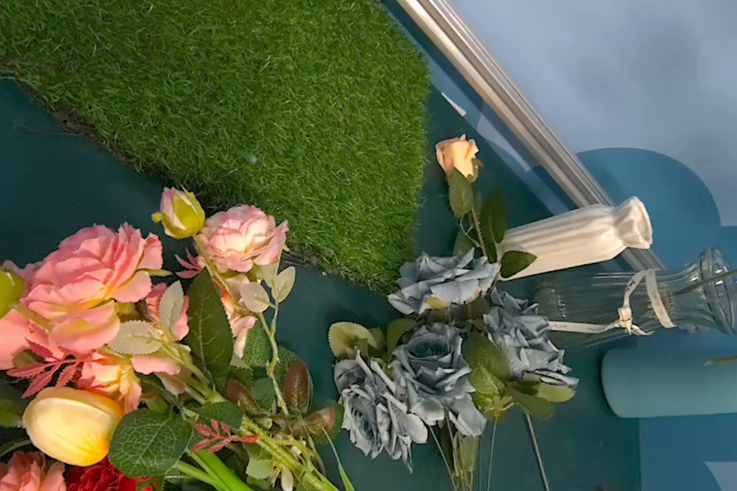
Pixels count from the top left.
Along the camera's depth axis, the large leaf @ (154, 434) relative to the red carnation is farther.
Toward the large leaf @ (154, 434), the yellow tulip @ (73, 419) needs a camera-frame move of 3.5 cm right, 1.1 cm down and 1.1 cm forward.
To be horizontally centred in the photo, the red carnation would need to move right.
